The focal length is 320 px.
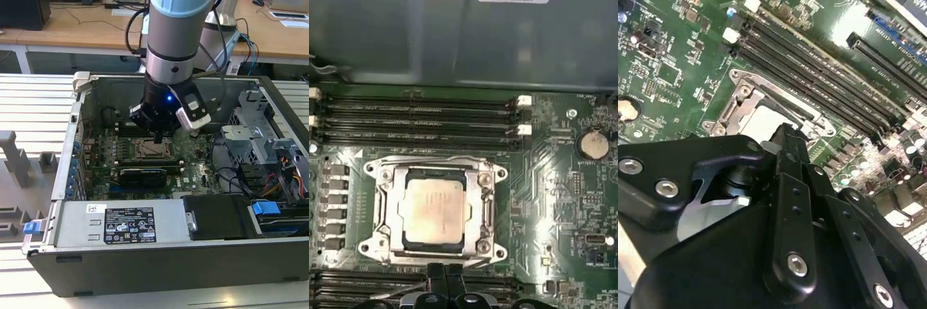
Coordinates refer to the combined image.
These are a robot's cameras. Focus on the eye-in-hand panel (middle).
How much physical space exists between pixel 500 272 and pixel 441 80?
14.2cm

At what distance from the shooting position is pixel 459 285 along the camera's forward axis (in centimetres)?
13.4

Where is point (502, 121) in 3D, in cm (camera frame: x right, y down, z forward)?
(2.8, -2.4, 23.6)

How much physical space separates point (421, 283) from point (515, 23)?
16.8cm

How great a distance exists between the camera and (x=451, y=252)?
0.22m

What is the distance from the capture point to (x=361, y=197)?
220mm

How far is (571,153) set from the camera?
0.24m

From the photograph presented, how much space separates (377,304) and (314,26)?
0.14 metres

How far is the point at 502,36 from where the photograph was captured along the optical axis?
0.17 m

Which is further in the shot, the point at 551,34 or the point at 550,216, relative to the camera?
the point at 550,216

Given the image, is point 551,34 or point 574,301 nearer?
point 551,34

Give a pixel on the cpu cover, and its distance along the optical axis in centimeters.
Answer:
(389,210), 21.6 centimeters

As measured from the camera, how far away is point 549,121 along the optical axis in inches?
9.65

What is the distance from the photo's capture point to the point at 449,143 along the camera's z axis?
23.2 cm

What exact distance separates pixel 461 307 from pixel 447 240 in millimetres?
106

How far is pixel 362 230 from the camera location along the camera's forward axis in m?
0.22

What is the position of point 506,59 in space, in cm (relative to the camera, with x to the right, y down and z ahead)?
(2.6, -5.8, 20.0)
